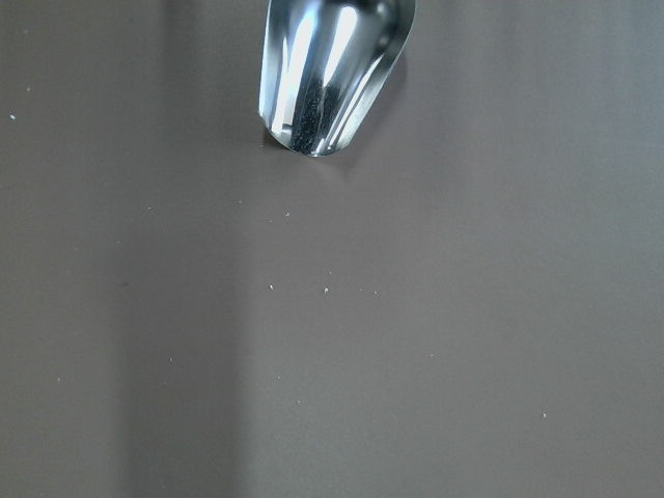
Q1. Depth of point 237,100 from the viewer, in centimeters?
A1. Roughly 35.6 centimeters.

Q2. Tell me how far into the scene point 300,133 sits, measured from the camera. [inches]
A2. Looks like 13.5 inches.

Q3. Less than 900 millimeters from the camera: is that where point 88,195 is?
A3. Yes

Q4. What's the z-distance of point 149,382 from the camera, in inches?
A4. Somewhere near 13.9 inches.

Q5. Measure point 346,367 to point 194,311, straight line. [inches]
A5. Around 4.7 inches.

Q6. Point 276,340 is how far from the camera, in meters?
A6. About 0.357 meters.

